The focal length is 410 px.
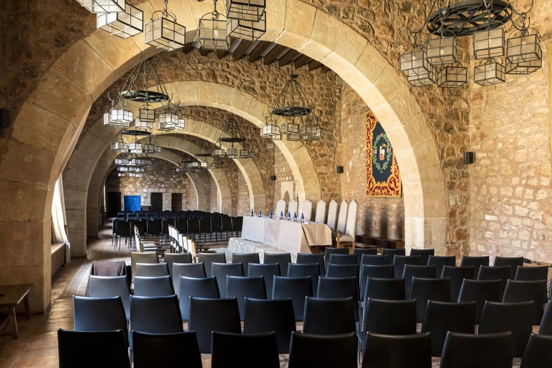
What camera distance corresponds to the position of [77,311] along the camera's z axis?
284 centimetres

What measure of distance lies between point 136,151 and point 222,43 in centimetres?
626

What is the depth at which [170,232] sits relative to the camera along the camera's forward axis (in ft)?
31.8

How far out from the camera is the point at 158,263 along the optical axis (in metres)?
4.98

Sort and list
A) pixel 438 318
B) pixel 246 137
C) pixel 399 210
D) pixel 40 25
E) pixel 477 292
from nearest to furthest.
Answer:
pixel 438 318, pixel 477 292, pixel 40 25, pixel 399 210, pixel 246 137

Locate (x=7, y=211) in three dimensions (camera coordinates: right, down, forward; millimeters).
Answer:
(-2890, 293, 4391)

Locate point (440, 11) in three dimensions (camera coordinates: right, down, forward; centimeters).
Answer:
(141, -148, 350)

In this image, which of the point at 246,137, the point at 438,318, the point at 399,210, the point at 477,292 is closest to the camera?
the point at 438,318

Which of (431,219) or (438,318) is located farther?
(431,219)

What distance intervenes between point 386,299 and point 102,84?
4.03 meters

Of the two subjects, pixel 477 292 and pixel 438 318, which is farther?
pixel 477 292

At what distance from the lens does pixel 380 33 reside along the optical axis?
21.0 feet

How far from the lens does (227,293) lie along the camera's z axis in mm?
3592

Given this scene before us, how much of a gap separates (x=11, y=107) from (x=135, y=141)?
5.34 metres

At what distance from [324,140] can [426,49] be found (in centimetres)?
647

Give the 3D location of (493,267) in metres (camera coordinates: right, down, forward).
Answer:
(2.09, 0.80, 3.90)

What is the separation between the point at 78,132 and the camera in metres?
5.50

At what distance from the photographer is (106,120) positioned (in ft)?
21.4

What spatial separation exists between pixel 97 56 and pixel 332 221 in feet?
20.9

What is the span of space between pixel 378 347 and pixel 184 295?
6.50 feet

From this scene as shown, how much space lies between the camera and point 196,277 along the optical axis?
4.02 m

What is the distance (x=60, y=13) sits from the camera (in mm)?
4543

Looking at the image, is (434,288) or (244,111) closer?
(434,288)
